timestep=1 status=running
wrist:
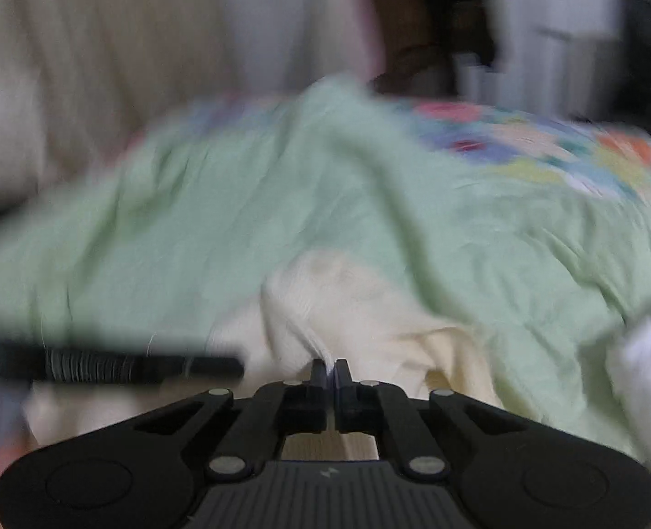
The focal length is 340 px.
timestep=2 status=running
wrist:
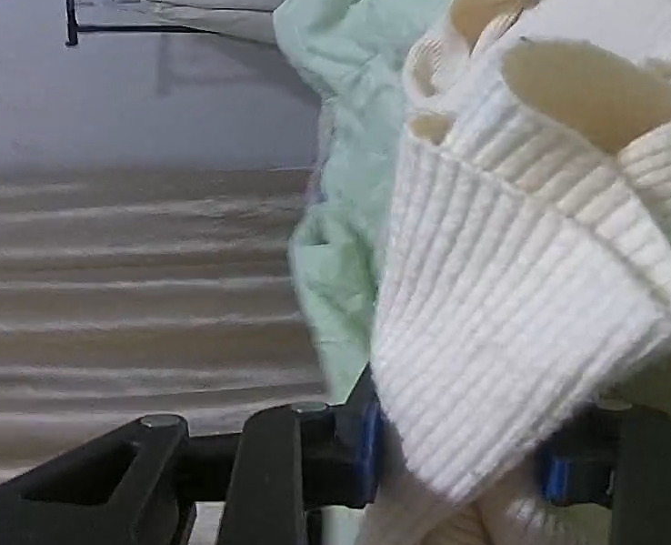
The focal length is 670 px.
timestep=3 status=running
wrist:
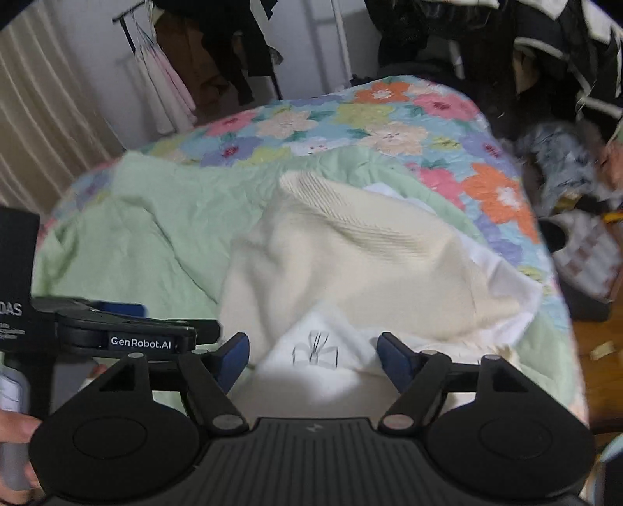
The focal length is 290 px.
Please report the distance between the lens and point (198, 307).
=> That's 37.1 centimeters.
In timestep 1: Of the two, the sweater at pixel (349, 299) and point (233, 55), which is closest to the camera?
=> The sweater at pixel (349, 299), it seems.
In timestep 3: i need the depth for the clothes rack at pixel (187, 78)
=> Depth: 84.4 centimeters.
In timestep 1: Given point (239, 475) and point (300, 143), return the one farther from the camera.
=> Point (300, 143) is further away.
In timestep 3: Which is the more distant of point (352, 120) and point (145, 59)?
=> Point (145, 59) is further away.
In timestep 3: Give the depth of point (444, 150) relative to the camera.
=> It's 47.0 centimeters away.
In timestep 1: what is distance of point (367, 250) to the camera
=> Roughly 28.2 centimeters.
